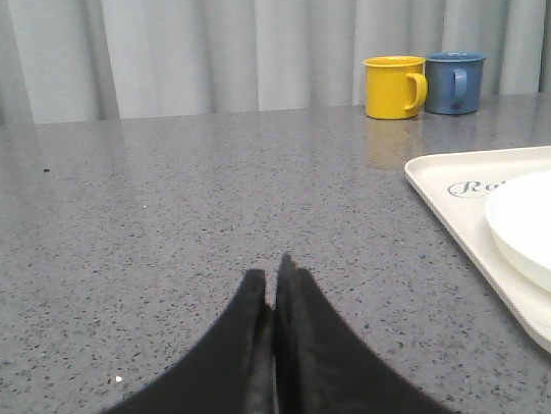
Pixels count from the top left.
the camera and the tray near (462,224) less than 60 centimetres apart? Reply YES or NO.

YES

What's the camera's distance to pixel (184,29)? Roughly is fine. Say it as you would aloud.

sixty-six centimetres

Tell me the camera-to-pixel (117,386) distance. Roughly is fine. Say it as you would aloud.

twenty-three centimetres

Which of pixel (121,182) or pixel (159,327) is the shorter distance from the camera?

pixel (159,327)

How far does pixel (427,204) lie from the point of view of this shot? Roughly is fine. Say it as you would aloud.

thirty-eight centimetres

